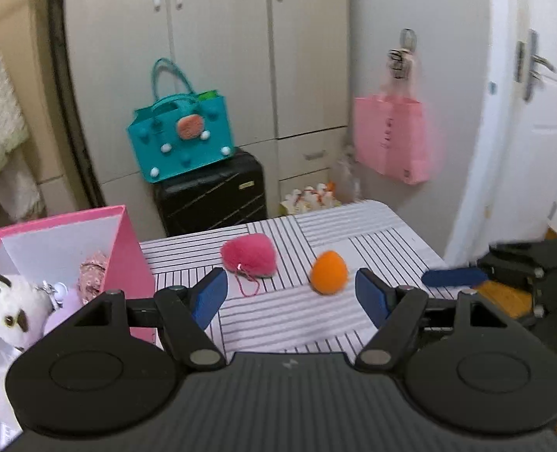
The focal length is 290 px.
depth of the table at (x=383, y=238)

38.0 centimeters

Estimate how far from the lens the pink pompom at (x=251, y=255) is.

31.6 centimeters

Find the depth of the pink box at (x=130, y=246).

26.0 centimeters

